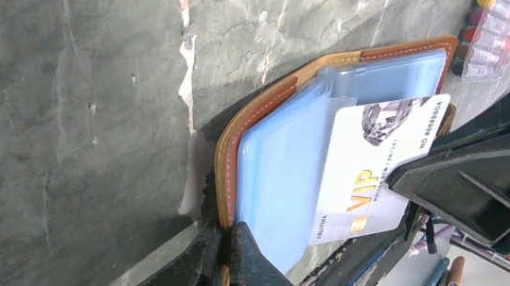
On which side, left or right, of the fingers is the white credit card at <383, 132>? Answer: right
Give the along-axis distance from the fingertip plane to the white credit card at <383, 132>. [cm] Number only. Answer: 4.9
